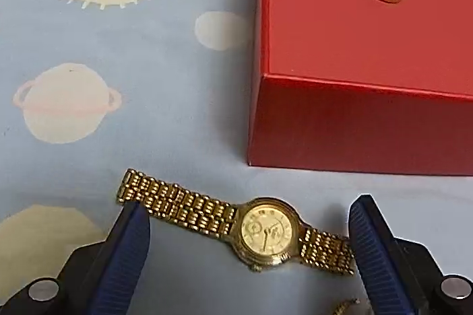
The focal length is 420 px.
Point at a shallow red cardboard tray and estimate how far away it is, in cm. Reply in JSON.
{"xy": [335, 63], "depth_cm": 16.8}
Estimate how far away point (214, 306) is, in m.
0.11
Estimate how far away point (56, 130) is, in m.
0.14
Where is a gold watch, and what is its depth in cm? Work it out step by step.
Position in the image: (265, 230)
Edge pixels: (152, 177), (344, 274)
Apparent span = sqrt((344 - 152)**2 + (274 - 177)**2) = 215 px
Actual span ~ 6.8 cm
Depth = focal length * actual span / apparent span = 420 * 6.8 / 215 = 13.3 cm
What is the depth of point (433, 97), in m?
0.10
